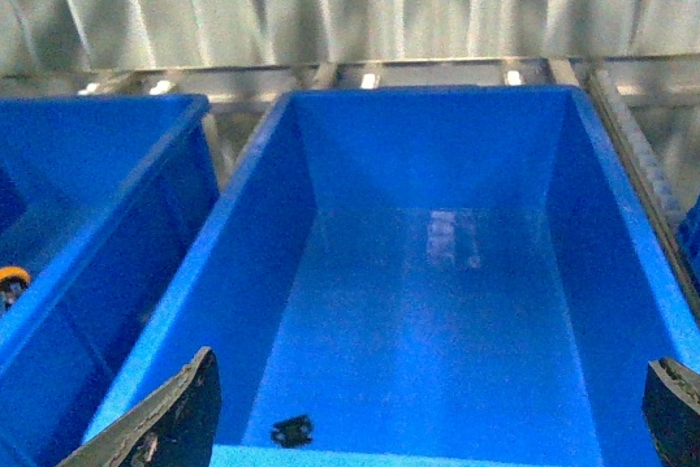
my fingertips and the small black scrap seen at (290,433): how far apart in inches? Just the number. 15.6
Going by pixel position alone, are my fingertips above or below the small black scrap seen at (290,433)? above
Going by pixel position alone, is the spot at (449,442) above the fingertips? no
